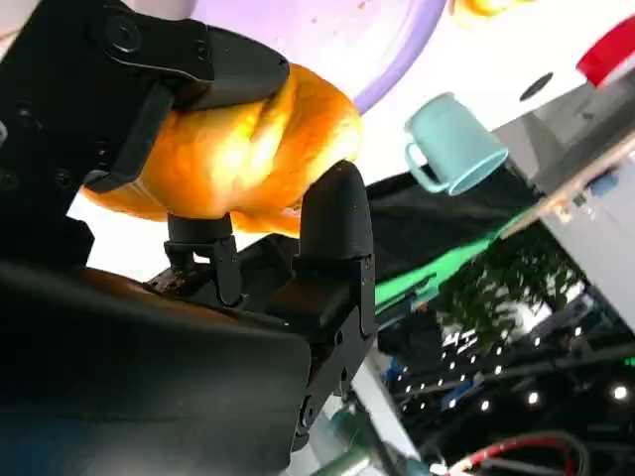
Prompt: Okay, the surface at column 567, row 60 versus the surface at column 279, row 15: which one's closer to the camera?
Response: Should be the surface at column 279, row 15.

Prompt: which one closer to camera, the surface at column 350, row 423 or the cup?
Response: The cup is closer to the camera.

Prompt: Tell me the distance from the viewpoint to the surface at column 503, row 383.
Response: 5.07 meters from the camera.

